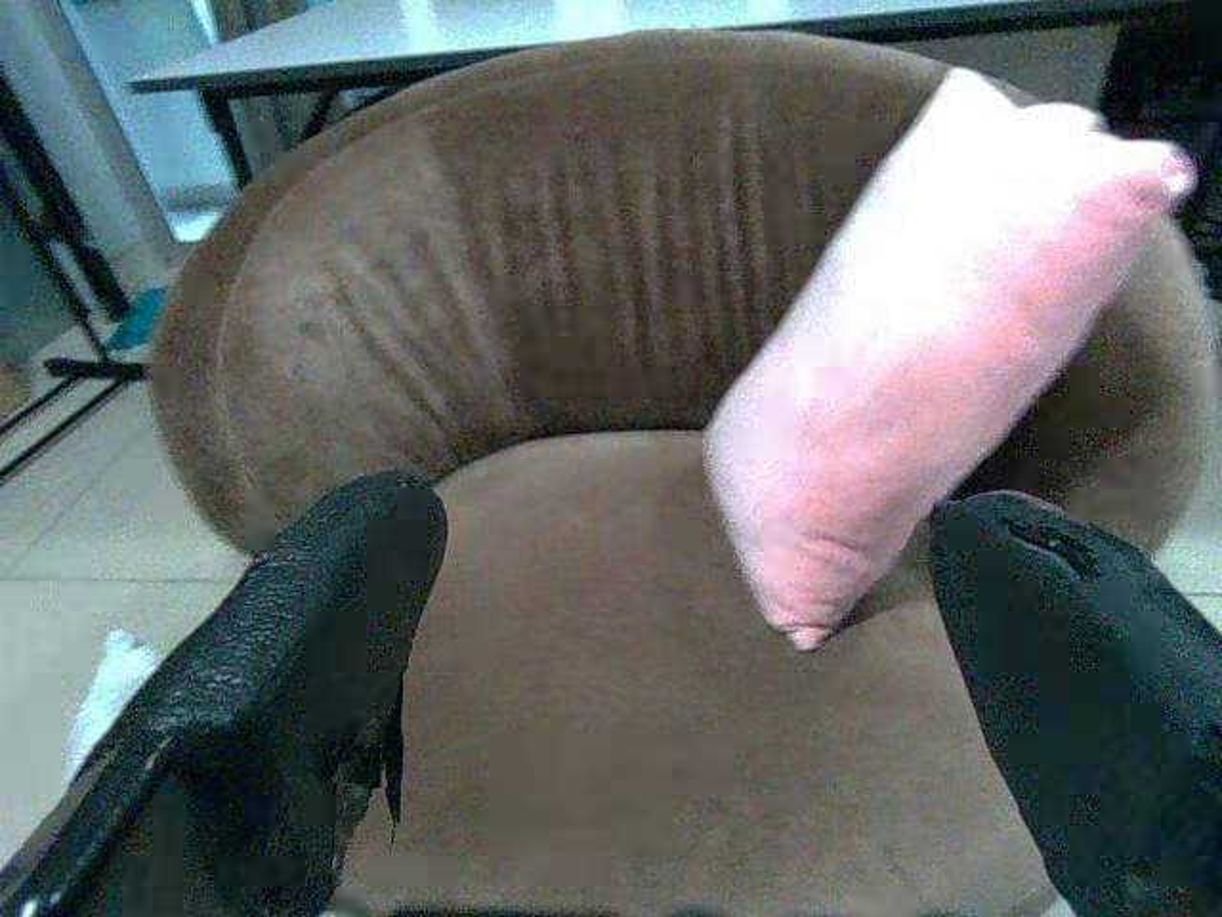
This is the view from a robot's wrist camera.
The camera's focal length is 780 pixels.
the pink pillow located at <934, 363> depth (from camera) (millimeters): 484
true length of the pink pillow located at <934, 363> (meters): 0.379
